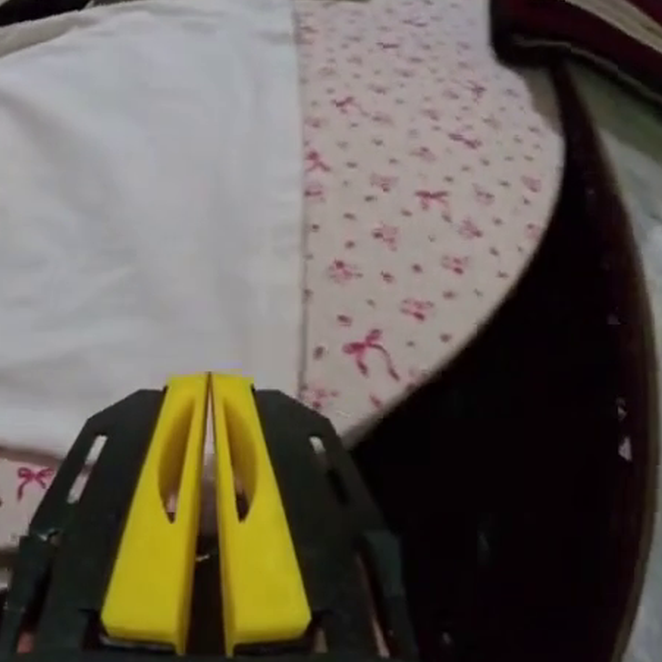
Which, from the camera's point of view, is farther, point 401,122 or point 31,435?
point 401,122

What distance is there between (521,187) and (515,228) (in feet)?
0.19

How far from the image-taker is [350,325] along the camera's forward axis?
0.959 feet

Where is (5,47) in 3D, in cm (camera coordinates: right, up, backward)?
(-47.2, 49.5, -44.4)

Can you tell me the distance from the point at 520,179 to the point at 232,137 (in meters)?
0.28

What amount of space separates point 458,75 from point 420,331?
1.169ft

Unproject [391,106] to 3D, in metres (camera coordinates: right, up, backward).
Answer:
(0.074, 0.229, -0.407)

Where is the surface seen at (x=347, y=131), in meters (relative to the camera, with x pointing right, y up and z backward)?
(0.024, 0.188, -0.380)

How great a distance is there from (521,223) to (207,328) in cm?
28.7

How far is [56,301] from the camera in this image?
26.7 centimetres

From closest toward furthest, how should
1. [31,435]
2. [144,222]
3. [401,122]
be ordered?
[31,435] < [144,222] < [401,122]

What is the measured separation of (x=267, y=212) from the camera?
32.4cm

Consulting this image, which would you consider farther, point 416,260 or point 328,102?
point 328,102

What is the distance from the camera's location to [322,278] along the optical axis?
305 mm

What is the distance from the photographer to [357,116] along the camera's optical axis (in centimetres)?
39.2

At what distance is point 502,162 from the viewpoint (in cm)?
39.3

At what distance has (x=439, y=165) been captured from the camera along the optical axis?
37.5 cm

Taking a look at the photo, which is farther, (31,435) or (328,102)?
(328,102)

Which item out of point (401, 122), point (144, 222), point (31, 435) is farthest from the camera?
point (401, 122)

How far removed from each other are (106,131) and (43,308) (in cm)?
20.8

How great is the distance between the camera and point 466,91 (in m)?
0.44

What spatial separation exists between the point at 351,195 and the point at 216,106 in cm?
17.3

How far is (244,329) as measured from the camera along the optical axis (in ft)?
0.91
